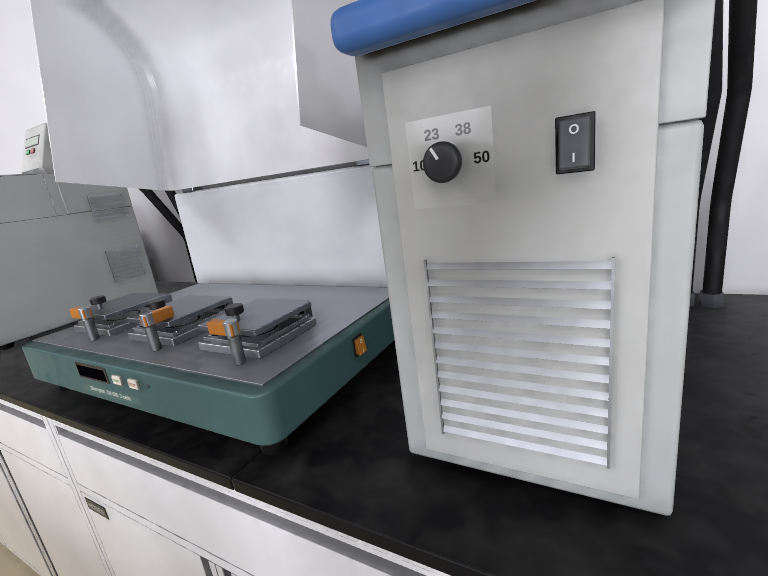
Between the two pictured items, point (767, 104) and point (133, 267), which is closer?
point (767, 104)

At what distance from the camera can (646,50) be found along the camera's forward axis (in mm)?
256

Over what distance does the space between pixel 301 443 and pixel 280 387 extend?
105 mm

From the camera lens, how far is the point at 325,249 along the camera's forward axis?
853mm

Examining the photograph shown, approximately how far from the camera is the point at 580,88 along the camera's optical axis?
278 mm

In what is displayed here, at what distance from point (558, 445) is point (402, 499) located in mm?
169

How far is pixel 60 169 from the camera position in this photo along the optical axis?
82.3 cm

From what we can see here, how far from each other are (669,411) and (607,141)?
21.4 centimetres

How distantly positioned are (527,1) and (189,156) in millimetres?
909

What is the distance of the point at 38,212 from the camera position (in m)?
1.157

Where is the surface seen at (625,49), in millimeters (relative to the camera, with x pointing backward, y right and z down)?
(-261, 157, -155)

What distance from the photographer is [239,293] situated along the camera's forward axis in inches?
36.21

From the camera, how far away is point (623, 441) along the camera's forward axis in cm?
33.8

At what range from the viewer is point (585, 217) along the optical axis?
0.301m

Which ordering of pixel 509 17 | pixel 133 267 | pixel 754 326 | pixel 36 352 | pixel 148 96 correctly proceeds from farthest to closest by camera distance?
pixel 133 267
pixel 148 96
pixel 36 352
pixel 754 326
pixel 509 17

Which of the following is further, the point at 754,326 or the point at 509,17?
the point at 754,326

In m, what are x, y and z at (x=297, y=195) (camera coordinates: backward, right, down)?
(-0.845, -0.182, -0.195)

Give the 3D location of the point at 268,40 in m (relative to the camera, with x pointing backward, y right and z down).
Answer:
(-0.789, -0.227, -0.486)

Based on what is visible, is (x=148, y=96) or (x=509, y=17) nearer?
(x=509, y=17)

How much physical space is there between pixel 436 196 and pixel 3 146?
2.777m

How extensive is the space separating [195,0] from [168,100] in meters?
0.252

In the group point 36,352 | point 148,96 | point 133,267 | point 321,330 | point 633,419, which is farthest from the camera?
point 133,267

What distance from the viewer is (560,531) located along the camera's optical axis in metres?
0.361
